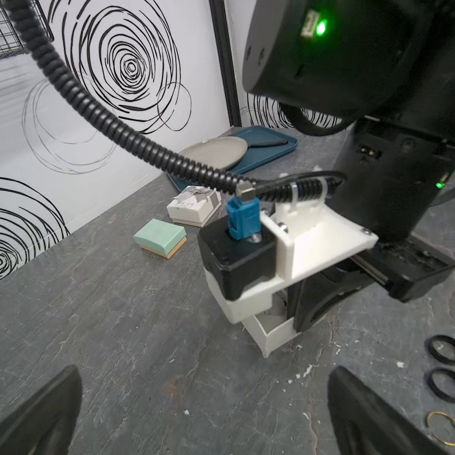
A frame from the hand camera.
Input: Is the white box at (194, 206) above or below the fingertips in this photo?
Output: Above.
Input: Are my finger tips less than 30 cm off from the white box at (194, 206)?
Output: No.
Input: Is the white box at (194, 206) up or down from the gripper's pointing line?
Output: Down.
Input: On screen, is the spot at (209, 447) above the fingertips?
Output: No.
